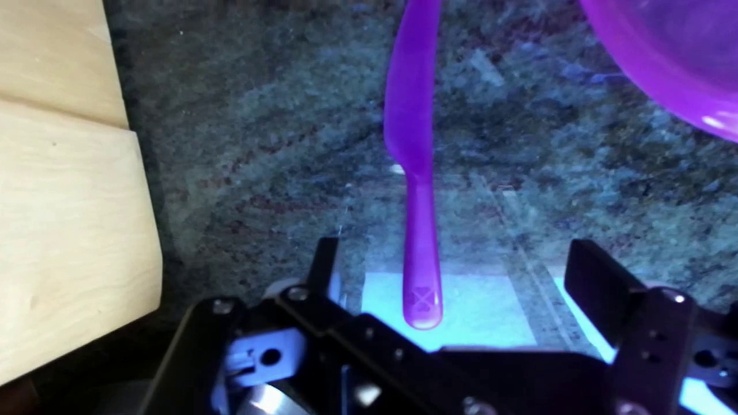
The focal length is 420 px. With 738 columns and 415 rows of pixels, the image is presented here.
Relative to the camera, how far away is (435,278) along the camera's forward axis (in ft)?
0.742

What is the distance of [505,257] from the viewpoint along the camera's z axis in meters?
0.223

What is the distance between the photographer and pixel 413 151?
7.78 inches

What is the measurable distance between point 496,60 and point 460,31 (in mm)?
20

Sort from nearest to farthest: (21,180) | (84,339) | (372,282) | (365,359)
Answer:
(365,359), (21,180), (84,339), (372,282)

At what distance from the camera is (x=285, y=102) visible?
194mm

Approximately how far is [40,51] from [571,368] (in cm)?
18.6

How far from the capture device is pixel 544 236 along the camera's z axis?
216 mm

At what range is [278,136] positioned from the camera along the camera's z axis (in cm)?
20.1

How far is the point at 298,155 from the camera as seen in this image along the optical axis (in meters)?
0.205

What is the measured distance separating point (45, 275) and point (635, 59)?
20.0 cm

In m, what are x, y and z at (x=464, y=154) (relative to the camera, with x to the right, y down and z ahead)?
(0.044, -0.026, 0.200)

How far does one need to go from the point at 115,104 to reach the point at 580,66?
0.202 meters

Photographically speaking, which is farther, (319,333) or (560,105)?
(560,105)

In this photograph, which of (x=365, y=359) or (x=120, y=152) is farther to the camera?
(x=120, y=152)

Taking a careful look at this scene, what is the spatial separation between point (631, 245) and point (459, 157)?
0.101 meters

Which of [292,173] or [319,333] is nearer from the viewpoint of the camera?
[319,333]

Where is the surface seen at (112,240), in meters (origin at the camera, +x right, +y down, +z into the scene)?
(-0.112, 0.013, 0.183)

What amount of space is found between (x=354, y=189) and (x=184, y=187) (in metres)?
0.087

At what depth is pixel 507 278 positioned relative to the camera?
0.748 ft

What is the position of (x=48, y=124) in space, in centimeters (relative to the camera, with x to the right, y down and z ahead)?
(-11.1, -2.9, 14.6)

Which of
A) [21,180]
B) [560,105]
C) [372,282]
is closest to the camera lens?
[21,180]

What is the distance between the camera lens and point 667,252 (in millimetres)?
216
